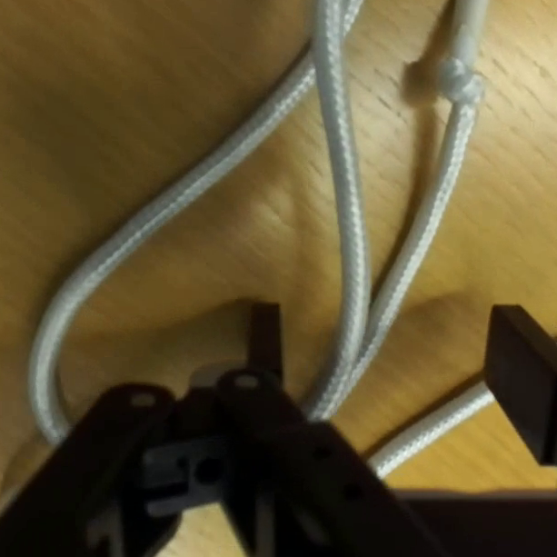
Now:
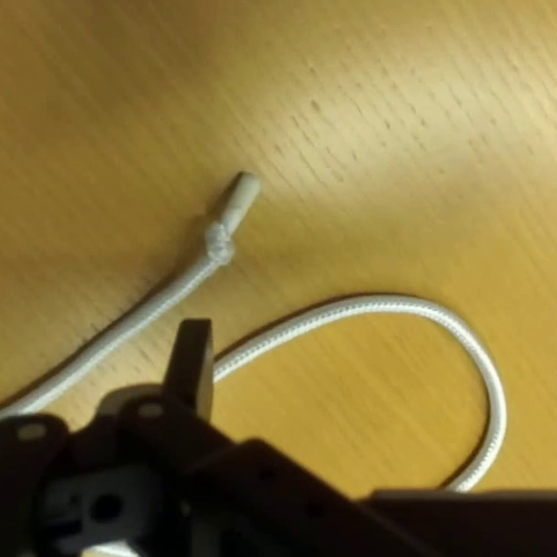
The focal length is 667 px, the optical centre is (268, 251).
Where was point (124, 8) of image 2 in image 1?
out of view
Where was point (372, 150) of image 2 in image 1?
out of view
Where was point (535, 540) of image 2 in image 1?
on the gripper
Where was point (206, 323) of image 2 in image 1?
on the gripper
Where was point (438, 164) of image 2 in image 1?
out of view
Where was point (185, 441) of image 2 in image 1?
on the gripper
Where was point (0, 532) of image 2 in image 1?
on the gripper
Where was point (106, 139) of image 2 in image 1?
out of view
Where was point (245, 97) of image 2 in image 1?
out of view
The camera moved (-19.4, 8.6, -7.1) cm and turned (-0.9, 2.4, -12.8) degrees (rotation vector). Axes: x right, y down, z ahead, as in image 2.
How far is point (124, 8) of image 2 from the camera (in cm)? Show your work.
In image 1: out of view, so can't triangulate
Estimated depth ≈ 20.5 cm
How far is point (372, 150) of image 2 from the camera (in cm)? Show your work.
In image 1: out of view, so can't triangulate
Estimated depth ≈ 23.0 cm
